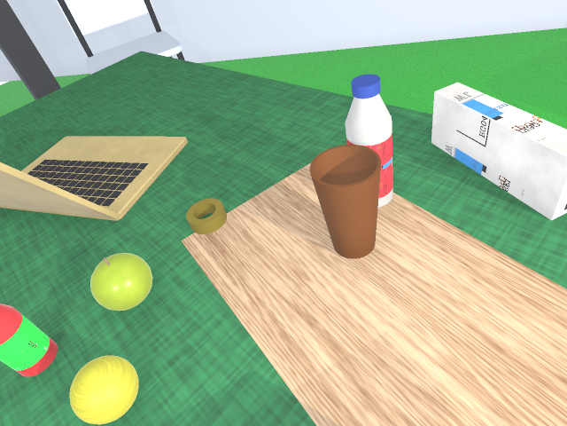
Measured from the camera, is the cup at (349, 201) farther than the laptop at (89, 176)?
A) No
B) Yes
A
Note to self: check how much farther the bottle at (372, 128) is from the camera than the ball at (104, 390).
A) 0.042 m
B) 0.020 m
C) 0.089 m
C
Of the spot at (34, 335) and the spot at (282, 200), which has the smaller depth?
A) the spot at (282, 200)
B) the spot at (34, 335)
B
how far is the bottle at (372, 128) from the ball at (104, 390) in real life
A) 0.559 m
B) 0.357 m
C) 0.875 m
B
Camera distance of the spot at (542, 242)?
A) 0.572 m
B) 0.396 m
B
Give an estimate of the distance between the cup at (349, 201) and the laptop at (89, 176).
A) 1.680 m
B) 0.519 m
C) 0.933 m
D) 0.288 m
B
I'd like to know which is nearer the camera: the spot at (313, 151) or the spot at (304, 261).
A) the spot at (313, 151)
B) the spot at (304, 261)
B
